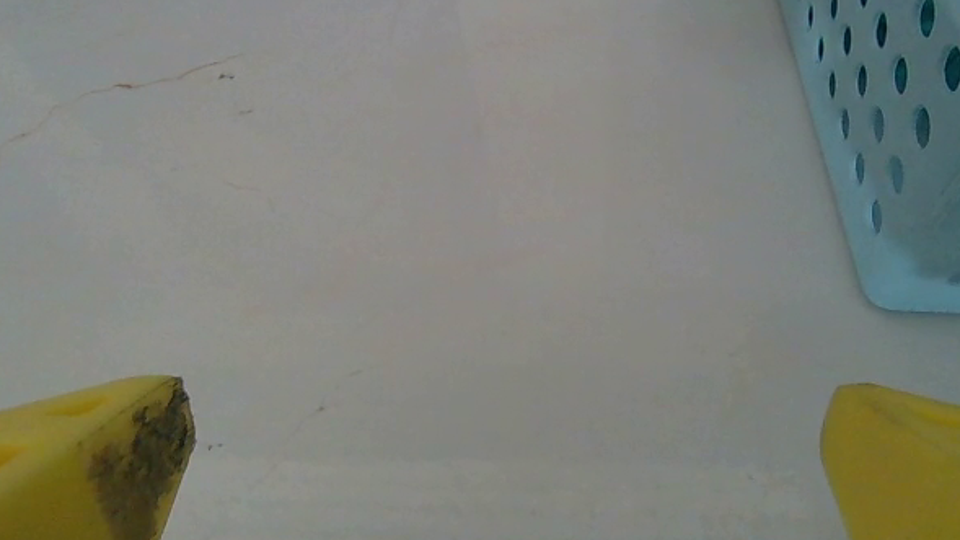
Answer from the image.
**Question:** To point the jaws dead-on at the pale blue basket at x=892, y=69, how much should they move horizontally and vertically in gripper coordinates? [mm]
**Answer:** 83 mm to the right, 32 mm up

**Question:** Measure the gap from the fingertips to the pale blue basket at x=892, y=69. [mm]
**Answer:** Approx. 111 mm

